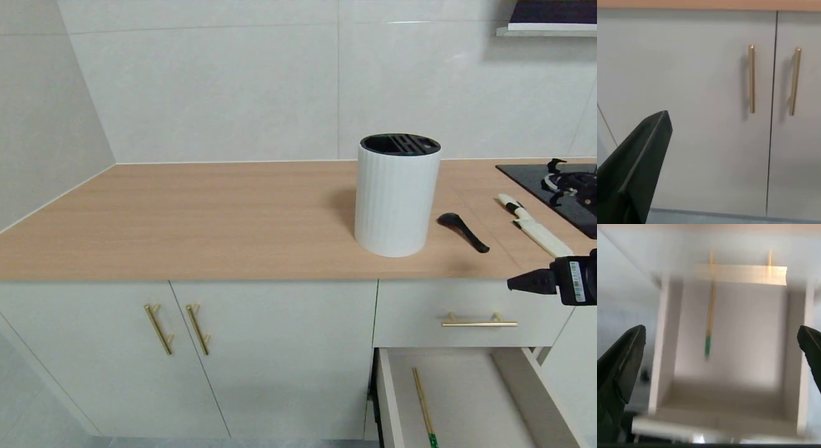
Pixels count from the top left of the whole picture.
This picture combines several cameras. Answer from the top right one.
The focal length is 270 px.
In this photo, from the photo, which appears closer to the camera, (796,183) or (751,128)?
(751,128)

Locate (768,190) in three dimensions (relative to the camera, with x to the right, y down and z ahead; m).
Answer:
(0.164, 0.218, 0.721)

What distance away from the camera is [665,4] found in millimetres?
453

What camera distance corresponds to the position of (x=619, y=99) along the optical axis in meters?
0.62

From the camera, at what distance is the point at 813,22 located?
0.42 m

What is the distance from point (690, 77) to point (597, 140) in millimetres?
323

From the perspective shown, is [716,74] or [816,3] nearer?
[816,3]

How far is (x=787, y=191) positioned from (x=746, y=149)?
196 millimetres

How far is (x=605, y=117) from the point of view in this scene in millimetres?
669

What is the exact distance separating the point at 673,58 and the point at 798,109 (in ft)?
0.86

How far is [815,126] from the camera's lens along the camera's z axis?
54.9 cm

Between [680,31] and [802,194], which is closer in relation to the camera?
[680,31]

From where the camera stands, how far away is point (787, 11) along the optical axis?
419 mm

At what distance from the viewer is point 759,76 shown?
505 millimetres

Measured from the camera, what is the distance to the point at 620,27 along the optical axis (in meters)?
0.51

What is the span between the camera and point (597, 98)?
0.63 m

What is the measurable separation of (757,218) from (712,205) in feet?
0.68

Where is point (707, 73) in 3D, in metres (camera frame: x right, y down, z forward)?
(-0.001, -0.073, 0.525)

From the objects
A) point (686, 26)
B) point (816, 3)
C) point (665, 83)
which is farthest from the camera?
point (665, 83)

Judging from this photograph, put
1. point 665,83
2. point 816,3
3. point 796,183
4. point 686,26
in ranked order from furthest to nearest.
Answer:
point 796,183 > point 665,83 > point 686,26 > point 816,3

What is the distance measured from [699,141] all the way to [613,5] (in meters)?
0.33

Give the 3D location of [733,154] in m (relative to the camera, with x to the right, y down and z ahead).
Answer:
(0.060, 0.105, 0.656)

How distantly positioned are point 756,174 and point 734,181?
0.226 ft
